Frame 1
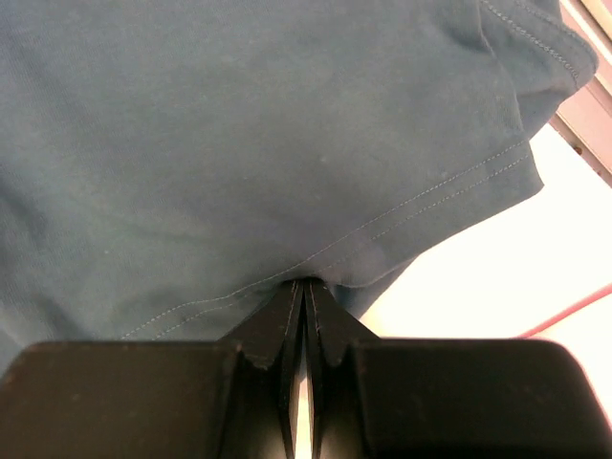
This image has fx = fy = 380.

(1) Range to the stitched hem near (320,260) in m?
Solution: 0.140 metres
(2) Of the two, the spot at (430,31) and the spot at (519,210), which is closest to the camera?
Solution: the spot at (430,31)
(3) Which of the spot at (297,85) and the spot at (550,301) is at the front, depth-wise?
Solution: the spot at (297,85)
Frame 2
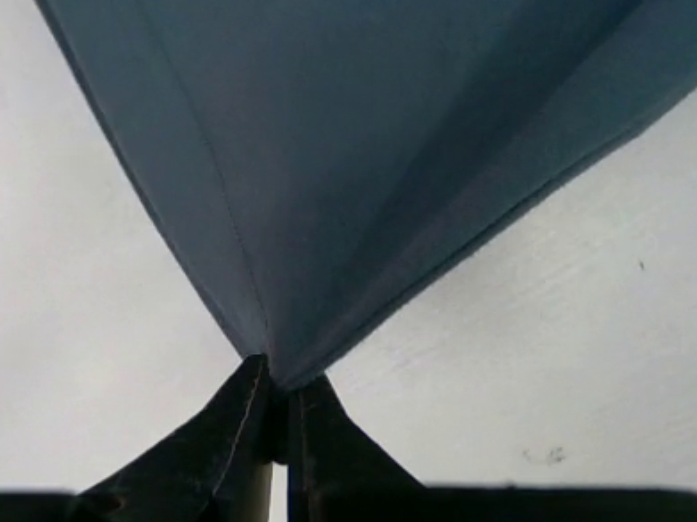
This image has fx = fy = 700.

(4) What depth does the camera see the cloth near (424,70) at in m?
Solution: 0.237 metres
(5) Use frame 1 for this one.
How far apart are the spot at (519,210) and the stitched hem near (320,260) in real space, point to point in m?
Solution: 0.100 metres
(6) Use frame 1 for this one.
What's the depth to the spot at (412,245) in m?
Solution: 0.147 metres
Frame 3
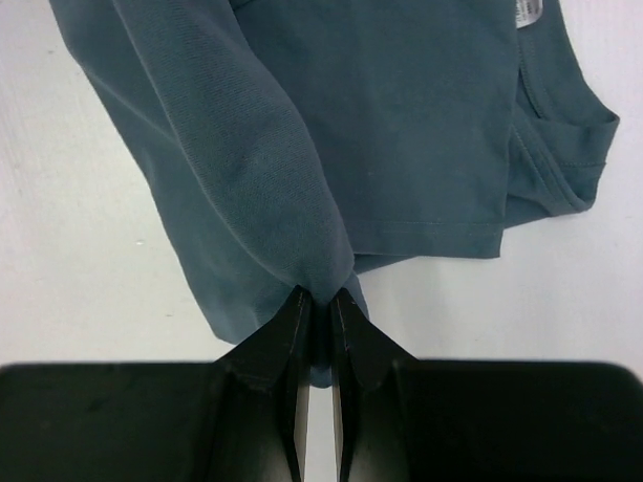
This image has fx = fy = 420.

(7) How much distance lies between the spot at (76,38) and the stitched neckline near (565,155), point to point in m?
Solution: 0.268 metres
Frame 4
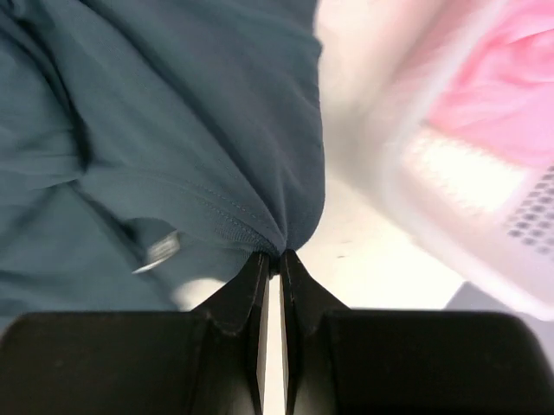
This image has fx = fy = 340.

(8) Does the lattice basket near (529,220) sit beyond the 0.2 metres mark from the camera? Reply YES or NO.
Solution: YES
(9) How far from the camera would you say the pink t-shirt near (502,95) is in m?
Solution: 0.250 metres
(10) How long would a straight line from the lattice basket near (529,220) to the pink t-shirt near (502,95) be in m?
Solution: 0.163 metres
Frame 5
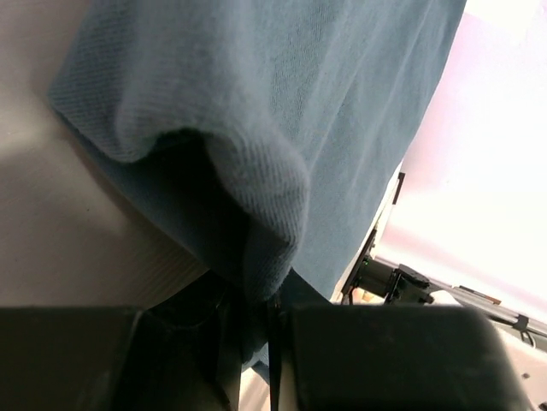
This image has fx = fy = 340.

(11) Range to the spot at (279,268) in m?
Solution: 0.093 metres
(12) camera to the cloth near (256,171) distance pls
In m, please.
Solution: 0.073 metres
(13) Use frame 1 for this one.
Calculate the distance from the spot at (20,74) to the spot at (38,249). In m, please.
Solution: 0.058 metres
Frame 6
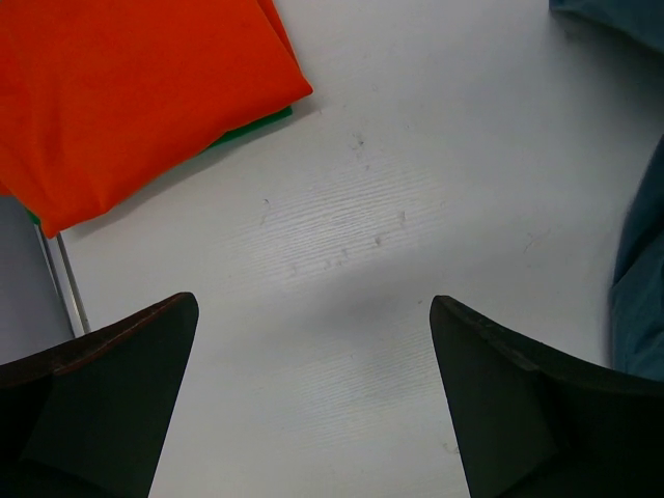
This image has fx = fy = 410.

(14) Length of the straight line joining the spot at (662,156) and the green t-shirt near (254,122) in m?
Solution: 0.332 metres
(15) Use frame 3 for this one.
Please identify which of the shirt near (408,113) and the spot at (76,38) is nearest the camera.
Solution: the spot at (76,38)
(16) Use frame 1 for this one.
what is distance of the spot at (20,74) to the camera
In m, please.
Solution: 0.120 metres
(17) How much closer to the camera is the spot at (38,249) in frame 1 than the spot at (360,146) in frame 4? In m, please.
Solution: 0.157 metres
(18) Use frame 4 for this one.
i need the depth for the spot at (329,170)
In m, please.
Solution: 0.289 metres
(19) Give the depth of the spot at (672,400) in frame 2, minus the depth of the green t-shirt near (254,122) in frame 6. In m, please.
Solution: -0.068 metres
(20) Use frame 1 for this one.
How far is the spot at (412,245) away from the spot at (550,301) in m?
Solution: 0.088 metres
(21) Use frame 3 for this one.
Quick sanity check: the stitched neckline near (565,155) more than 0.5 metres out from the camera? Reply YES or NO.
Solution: NO
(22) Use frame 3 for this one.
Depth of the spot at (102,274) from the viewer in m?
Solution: 0.282 metres
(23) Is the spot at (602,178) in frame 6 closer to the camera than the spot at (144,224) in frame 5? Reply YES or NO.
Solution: NO
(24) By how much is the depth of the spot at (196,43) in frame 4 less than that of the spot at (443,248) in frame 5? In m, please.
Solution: 0.720 metres
